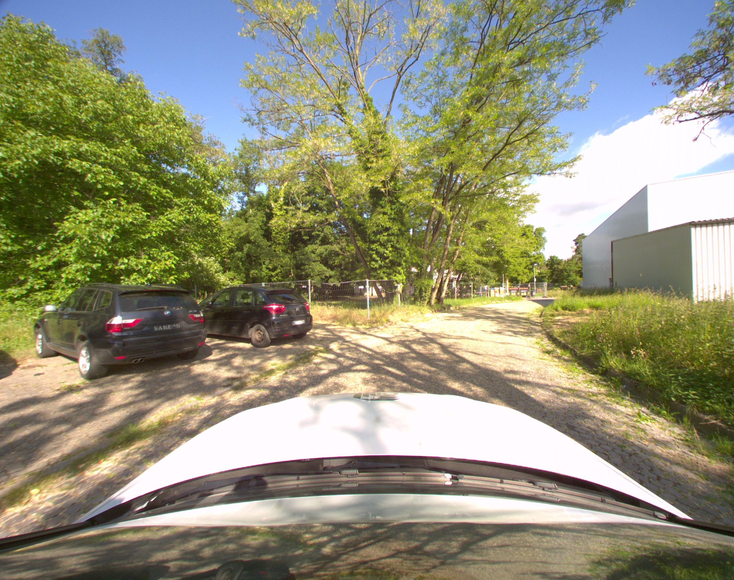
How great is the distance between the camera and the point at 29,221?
9.79 meters

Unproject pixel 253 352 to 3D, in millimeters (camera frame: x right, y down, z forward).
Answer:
(-2955, 1582, 6866)

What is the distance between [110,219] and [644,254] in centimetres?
3019

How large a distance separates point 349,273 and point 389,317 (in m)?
19.0

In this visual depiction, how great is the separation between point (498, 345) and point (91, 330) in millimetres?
8846

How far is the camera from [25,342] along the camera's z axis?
21.5 feet

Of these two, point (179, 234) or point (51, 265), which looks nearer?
point (51, 265)

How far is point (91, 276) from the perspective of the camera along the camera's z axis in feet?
34.8

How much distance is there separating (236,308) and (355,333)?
4.00 m

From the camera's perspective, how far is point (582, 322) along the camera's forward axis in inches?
312

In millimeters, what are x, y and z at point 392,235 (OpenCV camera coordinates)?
(1119, -2832, 14856)

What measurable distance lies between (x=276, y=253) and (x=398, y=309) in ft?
55.6

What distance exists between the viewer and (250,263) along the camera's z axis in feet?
105

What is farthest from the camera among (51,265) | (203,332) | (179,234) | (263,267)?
(263,267)

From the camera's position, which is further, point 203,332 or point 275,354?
point 275,354

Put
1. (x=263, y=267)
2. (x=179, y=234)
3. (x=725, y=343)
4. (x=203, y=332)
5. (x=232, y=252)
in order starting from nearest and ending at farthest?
(x=725, y=343), (x=203, y=332), (x=179, y=234), (x=232, y=252), (x=263, y=267)

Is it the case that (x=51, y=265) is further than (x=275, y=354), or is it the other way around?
(x=51, y=265)

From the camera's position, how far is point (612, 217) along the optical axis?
167ft

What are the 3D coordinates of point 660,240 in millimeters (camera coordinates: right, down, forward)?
(17479, -2887, 16635)

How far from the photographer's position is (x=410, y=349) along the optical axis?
6974mm

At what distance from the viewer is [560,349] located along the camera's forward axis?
23.5 feet

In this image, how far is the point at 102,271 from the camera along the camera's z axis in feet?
36.3

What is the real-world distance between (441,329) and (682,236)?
48.2ft
